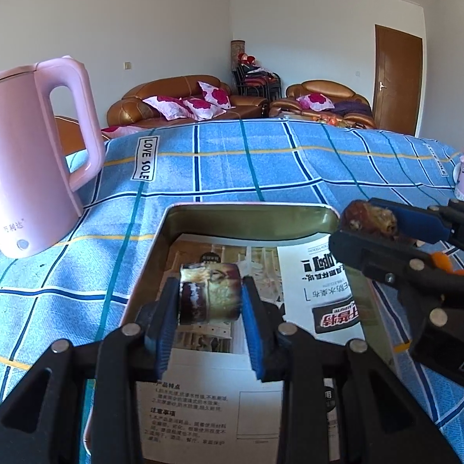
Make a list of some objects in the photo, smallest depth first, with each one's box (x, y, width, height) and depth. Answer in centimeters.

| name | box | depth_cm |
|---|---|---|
| printed paper sheet | [138, 234, 225, 230] | 11.1 |
| metal tray | [121, 203, 272, 164] | 21.2 |
| pink floral pillow | [143, 96, 52, 24] | 202.1 |
| brown leather sofa | [106, 75, 162, 53] | 202.6 |
| pink floral pillow | [183, 98, 42, 23] | 228.3 |
| pink floral pillow | [198, 81, 34, 28] | 272.3 |
| pink floral pillow | [296, 93, 39, 19] | 275.4 |
| brown leather sofa | [269, 80, 108, 49] | 286.2 |

